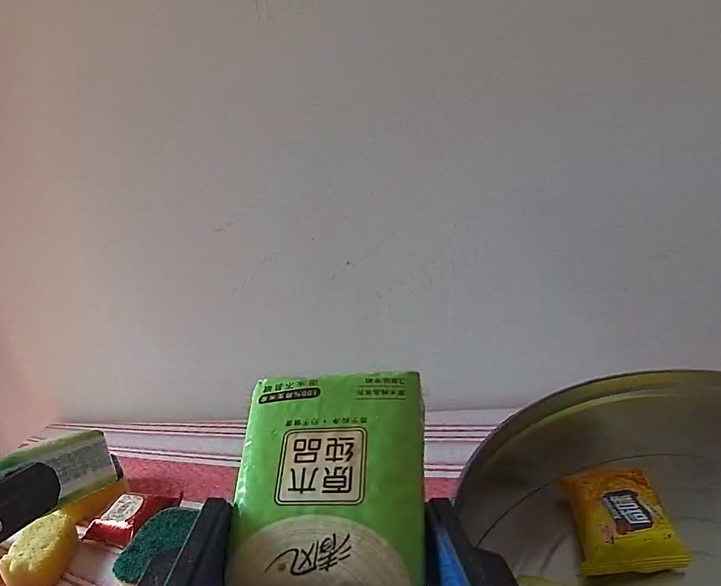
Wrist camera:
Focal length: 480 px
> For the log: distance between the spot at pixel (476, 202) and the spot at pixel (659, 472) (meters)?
0.235
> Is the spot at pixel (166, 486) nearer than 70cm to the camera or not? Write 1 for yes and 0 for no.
1
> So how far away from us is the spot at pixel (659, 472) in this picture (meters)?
0.246
